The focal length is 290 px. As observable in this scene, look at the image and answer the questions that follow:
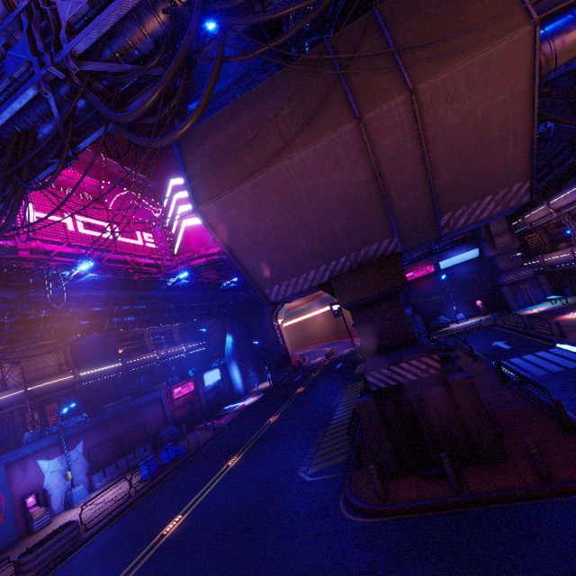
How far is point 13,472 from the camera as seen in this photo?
16938 millimetres

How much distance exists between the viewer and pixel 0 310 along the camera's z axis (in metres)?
14.3

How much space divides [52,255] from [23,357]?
14.8 metres

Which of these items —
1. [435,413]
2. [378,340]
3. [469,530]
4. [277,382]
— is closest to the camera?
[469,530]

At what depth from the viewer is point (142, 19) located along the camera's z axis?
23.2 ft

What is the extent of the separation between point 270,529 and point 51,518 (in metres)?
15.9

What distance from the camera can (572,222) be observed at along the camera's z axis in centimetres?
2453

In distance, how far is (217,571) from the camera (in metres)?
8.85

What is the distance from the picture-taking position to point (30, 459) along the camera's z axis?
17781 mm

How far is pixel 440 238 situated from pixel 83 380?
31.6m

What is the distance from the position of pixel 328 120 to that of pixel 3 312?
17.6 meters

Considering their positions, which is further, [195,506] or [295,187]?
[195,506]

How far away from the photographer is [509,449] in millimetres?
9453

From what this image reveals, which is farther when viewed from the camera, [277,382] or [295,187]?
[277,382]

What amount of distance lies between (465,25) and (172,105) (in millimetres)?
7603

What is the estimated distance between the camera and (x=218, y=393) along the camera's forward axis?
121 ft

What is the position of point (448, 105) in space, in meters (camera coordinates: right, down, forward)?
(4.34, -4.92, 7.77)

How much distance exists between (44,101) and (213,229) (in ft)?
18.8

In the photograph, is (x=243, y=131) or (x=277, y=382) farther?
(x=277, y=382)

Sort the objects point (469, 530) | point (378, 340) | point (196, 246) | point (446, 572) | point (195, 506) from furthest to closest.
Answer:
point (196, 246), point (195, 506), point (378, 340), point (469, 530), point (446, 572)

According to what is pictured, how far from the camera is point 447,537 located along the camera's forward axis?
7.29m

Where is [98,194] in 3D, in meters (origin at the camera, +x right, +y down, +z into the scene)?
(-24.91, -12.25, 37.88)

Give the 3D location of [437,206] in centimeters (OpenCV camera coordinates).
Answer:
(501, -272, 962)
